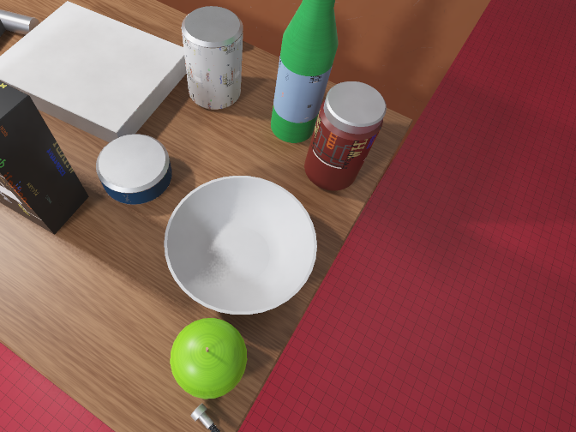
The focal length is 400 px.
Input: Tell me how far into the scene the bowl at (x=240, y=245) sits, measured from the camera. Roughly is fine.
Output: approx. 46 centimetres
Input: What's the camera depth reading for the spot at (x=23, y=33)? Roughly is fine.
Output: approx. 56 centimetres
Input: The spot at (x=501, y=147) and the spot at (x=210, y=12): which is further from the camera?
Output: the spot at (x=501, y=147)
